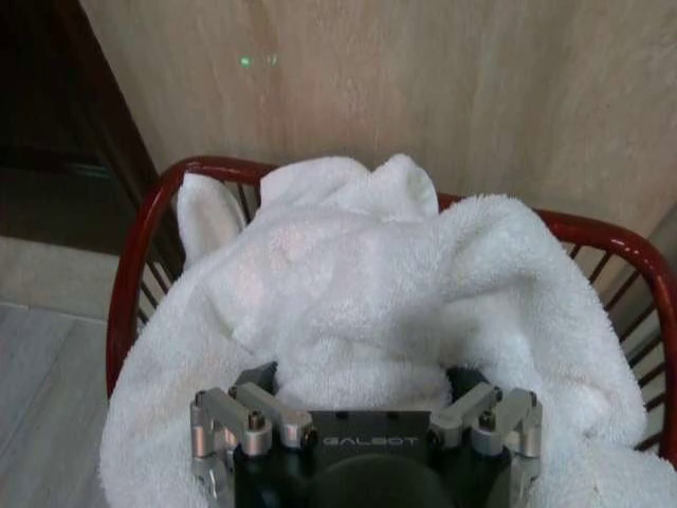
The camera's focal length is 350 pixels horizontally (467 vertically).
Find the depth of the spot at 127,277. Answer in centimetres.
From where the picture was taken, the spot at 127,277 is about 29.3cm away.
How far is the spot at 126,312 from where the picture was taken? Answer in centimetres.
Measured from the camera, the spot at 126,312 is 29.0cm away.
Judging from the image, how far is the spot at 126,312 from the spot at 127,277? Answer in centimetres.
A string stretched from the spot at 126,312 to the spot at 127,277 would measure 2.2cm.
